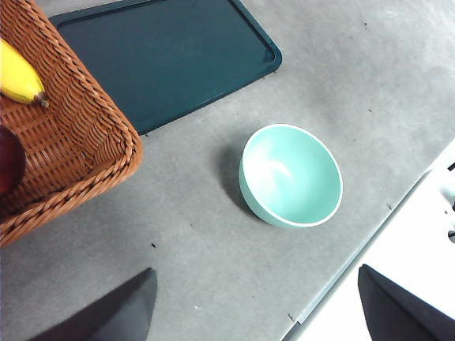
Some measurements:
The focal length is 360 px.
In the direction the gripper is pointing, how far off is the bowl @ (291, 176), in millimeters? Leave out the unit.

323

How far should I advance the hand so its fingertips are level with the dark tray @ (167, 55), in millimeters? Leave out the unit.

366

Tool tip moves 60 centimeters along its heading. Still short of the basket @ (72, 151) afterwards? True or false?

False

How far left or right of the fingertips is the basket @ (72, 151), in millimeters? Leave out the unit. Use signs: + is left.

+179

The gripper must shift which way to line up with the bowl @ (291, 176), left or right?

right

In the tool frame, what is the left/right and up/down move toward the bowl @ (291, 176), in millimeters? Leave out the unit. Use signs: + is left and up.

[-41, -71]

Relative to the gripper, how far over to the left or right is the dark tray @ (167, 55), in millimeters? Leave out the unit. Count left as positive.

+113

